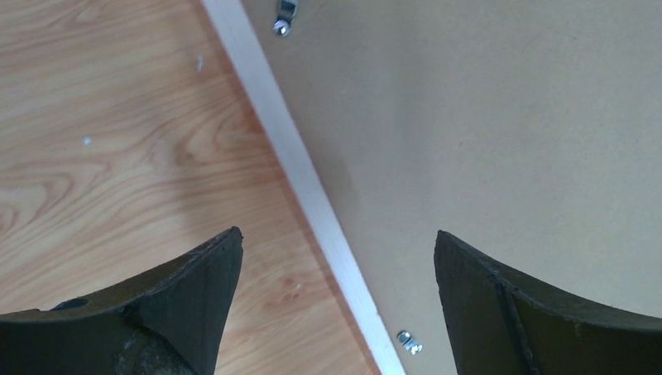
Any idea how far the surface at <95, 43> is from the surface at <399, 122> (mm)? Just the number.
148
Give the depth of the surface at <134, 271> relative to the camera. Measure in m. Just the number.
0.193
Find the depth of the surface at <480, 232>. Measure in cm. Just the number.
22.8
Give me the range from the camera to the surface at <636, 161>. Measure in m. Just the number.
0.242
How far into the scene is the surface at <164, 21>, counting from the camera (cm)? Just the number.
16.4
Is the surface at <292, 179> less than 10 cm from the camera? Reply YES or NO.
NO
